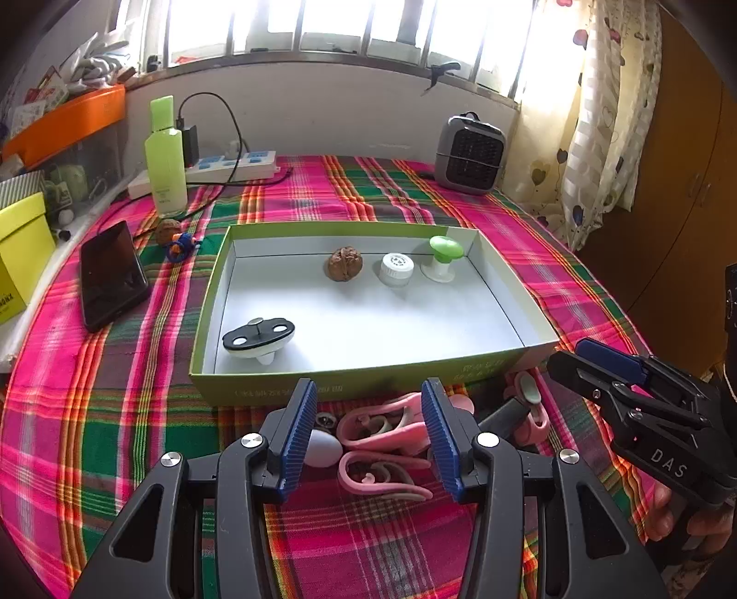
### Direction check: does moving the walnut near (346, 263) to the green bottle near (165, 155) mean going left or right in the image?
Left

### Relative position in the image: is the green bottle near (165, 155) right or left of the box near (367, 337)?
Left

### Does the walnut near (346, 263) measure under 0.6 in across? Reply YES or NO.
NO

